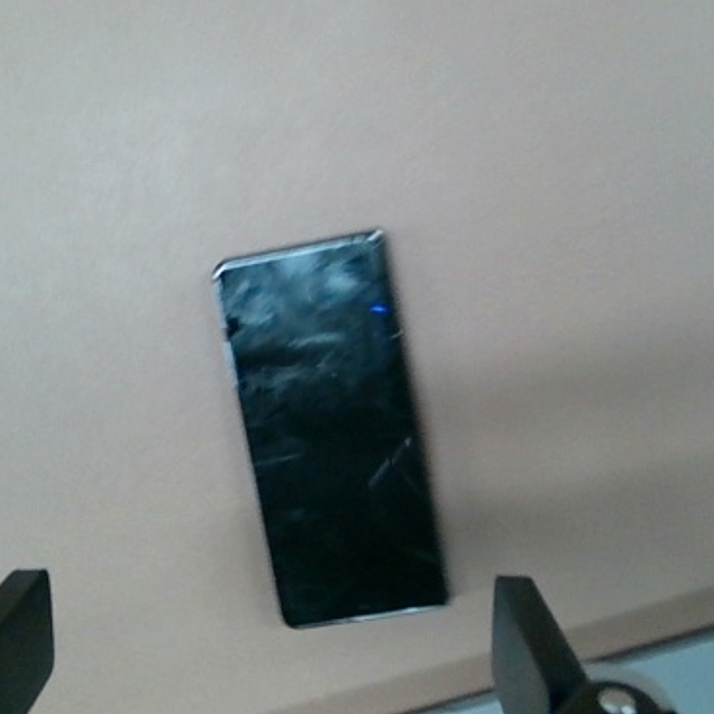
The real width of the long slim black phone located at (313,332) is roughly 7cm.
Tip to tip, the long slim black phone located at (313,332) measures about 16cm.
